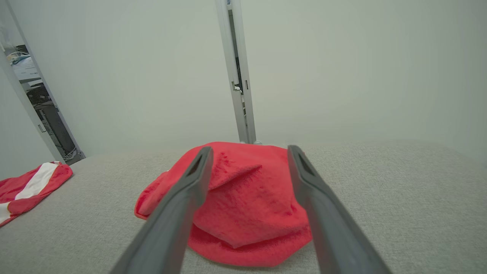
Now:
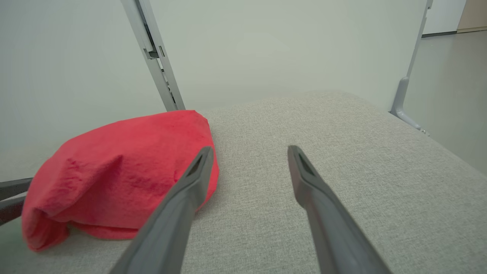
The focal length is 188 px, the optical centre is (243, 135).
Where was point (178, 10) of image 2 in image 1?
[267, 53]
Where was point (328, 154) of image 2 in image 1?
[443, 222]
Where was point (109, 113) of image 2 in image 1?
[191, 133]
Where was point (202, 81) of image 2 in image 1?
[277, 115]
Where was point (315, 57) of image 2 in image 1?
[402, 102]
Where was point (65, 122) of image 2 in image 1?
[155, 136]
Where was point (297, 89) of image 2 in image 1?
[377, 132]
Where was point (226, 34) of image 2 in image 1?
[308, 74]
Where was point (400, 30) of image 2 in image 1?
out of view
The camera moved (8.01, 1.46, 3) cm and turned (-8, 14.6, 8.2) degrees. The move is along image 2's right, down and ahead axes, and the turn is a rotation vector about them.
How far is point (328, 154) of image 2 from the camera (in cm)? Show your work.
In image 1: (443, 222)
Lens distortion: too large to triangulate
Estimated depth ≈ 26.7 cm
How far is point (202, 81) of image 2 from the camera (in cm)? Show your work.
In image 1: (277, 115)
Lens distortion: small
With the camera's turn undone = (277, 115) rotated by (8, -14.6, -8.2) degrees = (224, 87)
Shift in x = 224 − 202 = 22 px
Pixels from centre = 224 − 243 = -19 px
Depth = (focal length × move right − pixels from centre × move ahead) ÷ shift = (188 × 8.01 − (-19) × 3) ÷ 22 = (1505.88 − (-57)) ÷ 22 = 1562.88 ÷ 22 = 71.0 cm
